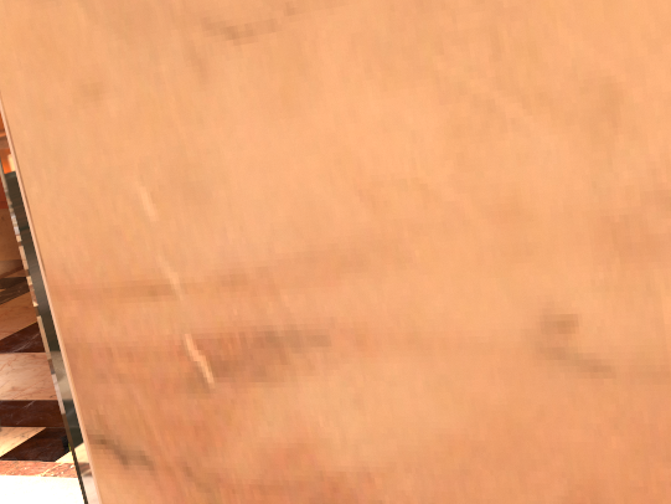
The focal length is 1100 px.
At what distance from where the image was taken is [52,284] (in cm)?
30

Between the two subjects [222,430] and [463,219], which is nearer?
[463,219]

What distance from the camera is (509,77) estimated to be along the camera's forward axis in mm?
227

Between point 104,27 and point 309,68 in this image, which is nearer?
point 309,68

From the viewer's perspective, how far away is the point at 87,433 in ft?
1.00

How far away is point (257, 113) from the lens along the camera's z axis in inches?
10.0

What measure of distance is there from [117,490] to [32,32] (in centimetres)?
13

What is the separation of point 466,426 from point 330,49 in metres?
0.09

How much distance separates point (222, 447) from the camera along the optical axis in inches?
11.3

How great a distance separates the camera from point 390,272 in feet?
0.83

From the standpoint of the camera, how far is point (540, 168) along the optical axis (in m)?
0.23

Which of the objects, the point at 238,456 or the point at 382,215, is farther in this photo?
the point at 238,456

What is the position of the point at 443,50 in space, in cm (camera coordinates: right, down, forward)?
(2, -4, 23)

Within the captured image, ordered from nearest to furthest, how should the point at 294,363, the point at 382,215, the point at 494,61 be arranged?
the point at 494,61
the point at 382,215
the point at 294,363

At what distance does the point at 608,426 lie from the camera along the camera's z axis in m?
0.24

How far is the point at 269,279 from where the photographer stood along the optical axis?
265mm

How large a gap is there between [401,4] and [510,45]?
25mm

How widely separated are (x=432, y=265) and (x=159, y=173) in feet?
0.24

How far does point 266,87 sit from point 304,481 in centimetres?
10

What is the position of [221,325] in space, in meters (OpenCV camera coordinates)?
(-0.03, 0.02, 0.28)

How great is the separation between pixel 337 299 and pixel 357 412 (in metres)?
0.03

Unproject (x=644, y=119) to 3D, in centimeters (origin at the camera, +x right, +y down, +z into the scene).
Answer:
(6, -3, 22)

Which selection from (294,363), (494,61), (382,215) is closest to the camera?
(494,61)
